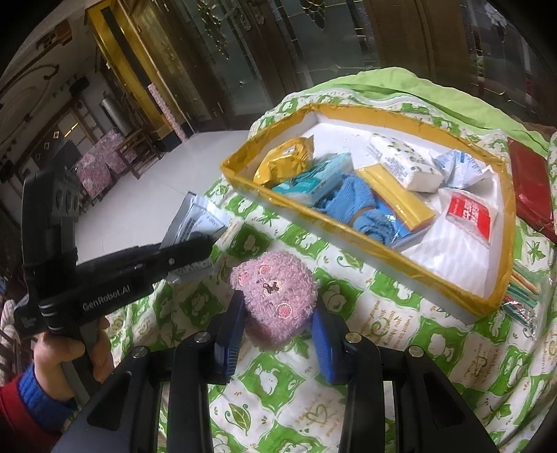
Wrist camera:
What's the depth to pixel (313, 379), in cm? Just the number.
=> 12.6
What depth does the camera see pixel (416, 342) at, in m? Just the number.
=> 0.114
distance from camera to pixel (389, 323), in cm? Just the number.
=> 13.0
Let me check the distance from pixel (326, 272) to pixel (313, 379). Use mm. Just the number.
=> 85
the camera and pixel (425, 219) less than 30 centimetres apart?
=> yes
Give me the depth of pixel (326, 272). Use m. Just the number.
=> 0.169
